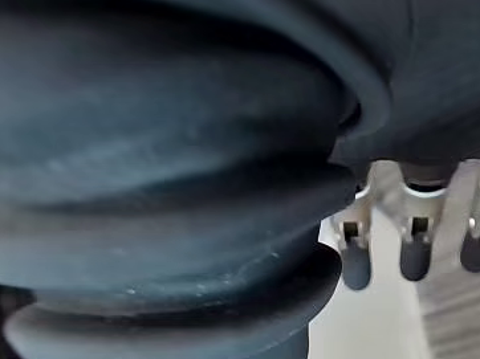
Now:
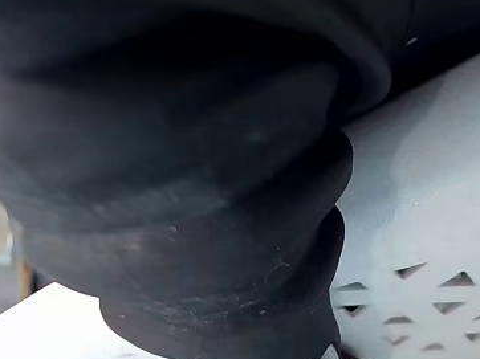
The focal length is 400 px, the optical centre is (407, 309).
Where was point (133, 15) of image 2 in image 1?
on the gripper
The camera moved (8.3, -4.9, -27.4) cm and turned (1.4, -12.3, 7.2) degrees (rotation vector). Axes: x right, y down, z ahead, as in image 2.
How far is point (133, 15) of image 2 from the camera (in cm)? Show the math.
In image 1: it moves with the camera, so can't triangulate
Estimated depth ≈ 3.5 cm
